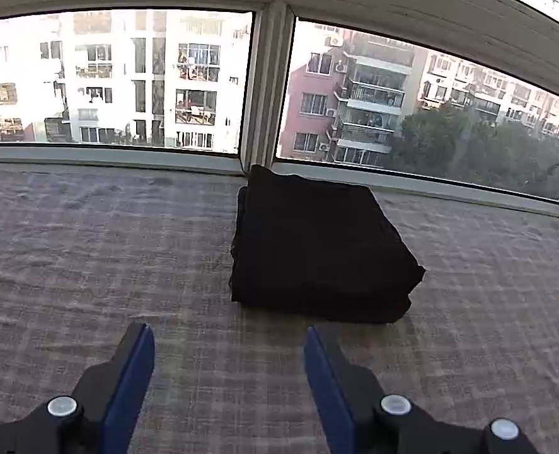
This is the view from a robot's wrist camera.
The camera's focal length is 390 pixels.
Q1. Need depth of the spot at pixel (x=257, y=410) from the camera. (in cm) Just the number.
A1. 37.7

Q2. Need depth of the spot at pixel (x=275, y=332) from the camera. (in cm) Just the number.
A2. 46.5

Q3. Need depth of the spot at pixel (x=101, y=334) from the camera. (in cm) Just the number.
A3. 41.0

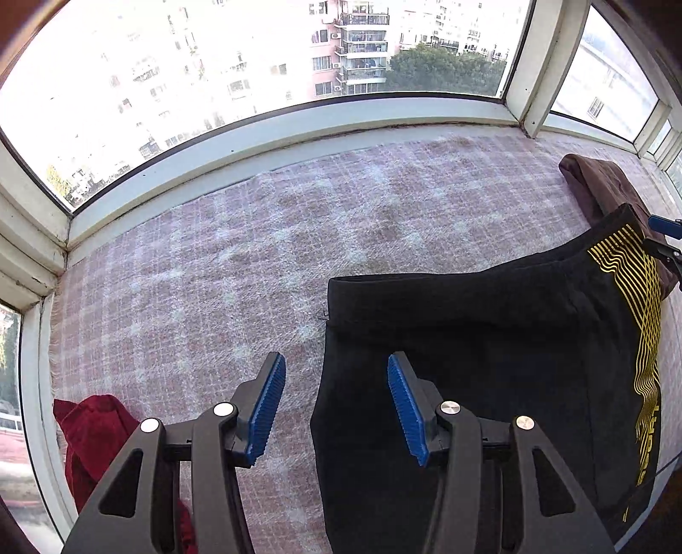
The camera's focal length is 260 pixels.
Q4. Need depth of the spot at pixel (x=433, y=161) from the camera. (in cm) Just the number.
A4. 22.1

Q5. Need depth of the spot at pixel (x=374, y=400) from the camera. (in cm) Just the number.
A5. 14.2

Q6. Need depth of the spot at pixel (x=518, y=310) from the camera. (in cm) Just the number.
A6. 14.8

